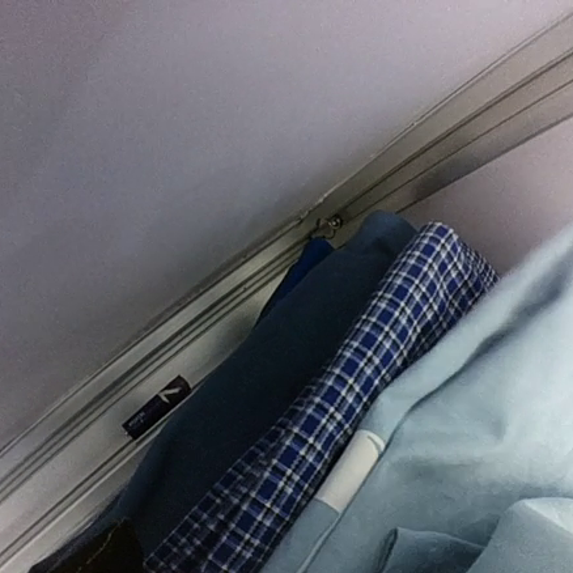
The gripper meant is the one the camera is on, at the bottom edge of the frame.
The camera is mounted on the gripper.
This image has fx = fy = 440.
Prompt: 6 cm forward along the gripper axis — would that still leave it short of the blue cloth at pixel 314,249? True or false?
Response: True.

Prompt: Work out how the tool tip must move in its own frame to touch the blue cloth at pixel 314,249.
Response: 0.3 cm to the left; 3.9 cm up; 11.8 cm forward.

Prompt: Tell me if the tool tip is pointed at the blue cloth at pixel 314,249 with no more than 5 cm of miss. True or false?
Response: True.

